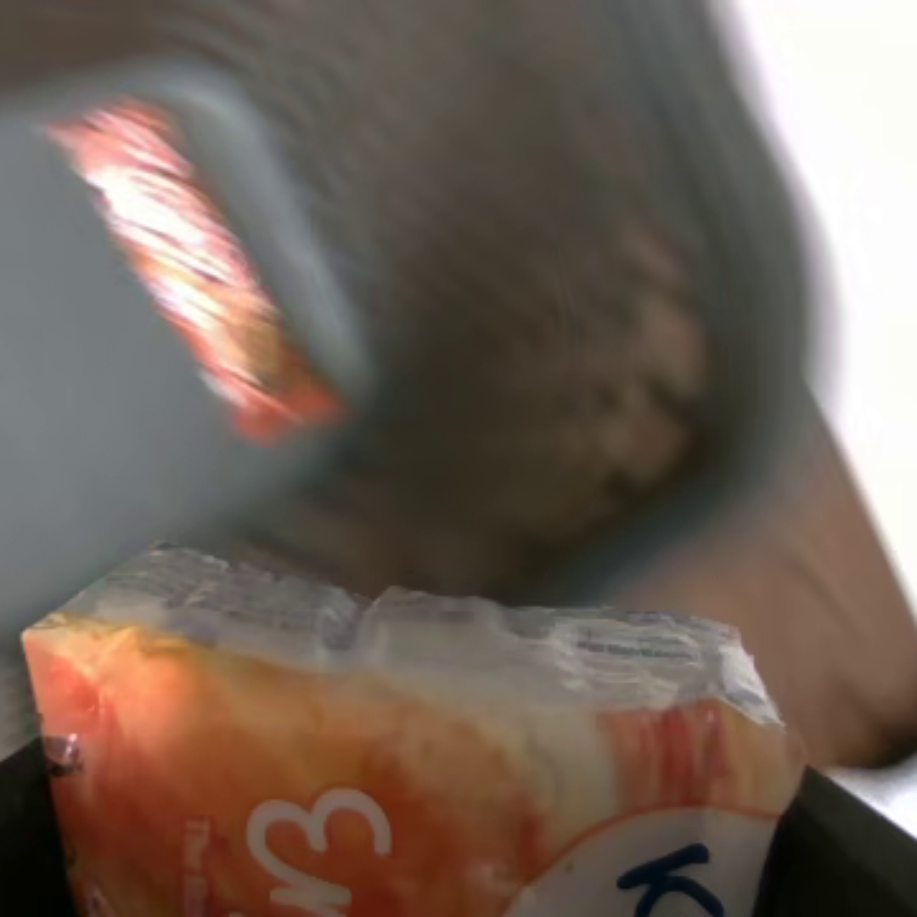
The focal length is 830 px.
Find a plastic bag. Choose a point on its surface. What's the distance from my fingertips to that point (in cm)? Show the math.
Where the fingertips would meet: at (390, 752), depth: about 9.5 cm
Plastic bag: at (424, 755), depth: about 6.2 cm
Ahead = object depth - fingertip depth = 6.2 - 9.5 = -3.3 cm
Right of the fingertips: about 0.3 cm
Down from the fingertips: about -1.2 cm
Distance = sqrt(ahead^2 + right^2 + down^2) = sqrt((-3.3)^2 + 0.3^2 + (-1.2)^2) = 3.5 cm
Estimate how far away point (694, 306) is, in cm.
58.4
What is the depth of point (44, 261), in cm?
38.5
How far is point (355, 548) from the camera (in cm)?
47.4
